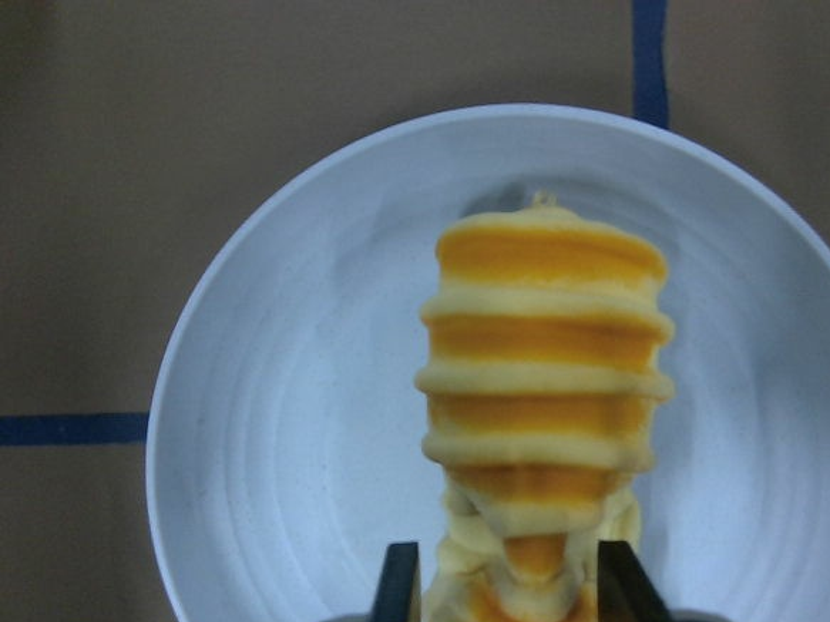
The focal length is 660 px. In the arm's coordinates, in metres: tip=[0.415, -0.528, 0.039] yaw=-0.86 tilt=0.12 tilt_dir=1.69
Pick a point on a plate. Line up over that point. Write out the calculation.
Plate: pixel (289, 468)
Going straight down, the gripper lands at: (508, 584)
Gap right in the picture ≈ -0.067 m
Gap up in the picture ≈ 0.020 m
Picture right, in the arm's axes = (cos(yaw), sin(yaw)) = (cos(-0.86), sin(-0.86)) = (0.652, -0.758)
Picture up, in the arm's axes = (-sin(yaw), cos(yaw)) = (0.758, 0.652)
Move = gap right * picture right + gap up * picture up = -0.067 * (0.652, -0.758) + 0.020 * (0.758, 0.652) = (-0.029, 0.064) m
Target = tip + move = (0.415, -0.528) + (-0.029, 0.064) = (0.386, -0.464) m
Distance to move = sqrt((-0.029)^2 + 0.064^2) = 0.070 m
Lined up to begin with (within 0.02 m)? 0.070 >= 0.02, so no
